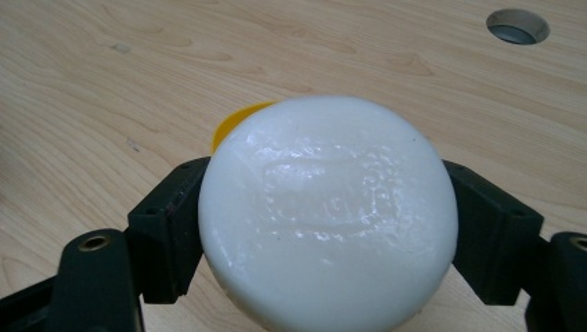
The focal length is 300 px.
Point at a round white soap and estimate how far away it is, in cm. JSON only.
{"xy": [327, 215], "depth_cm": 6.8}
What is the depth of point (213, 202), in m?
0.073
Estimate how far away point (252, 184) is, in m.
0.072
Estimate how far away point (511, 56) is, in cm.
25.0
